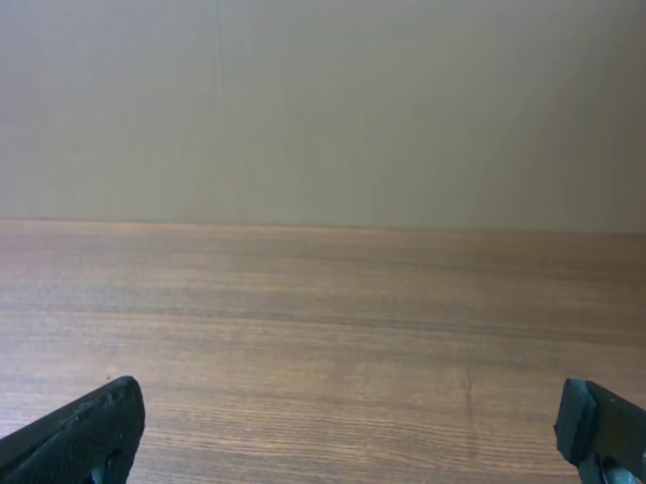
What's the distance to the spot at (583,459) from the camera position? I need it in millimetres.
Approximately 84 mm

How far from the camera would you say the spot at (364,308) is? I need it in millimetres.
Approximately 446 mm

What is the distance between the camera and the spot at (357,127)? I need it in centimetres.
Approximately 57.4 cm

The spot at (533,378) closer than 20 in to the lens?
Yes

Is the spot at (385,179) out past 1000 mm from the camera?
No

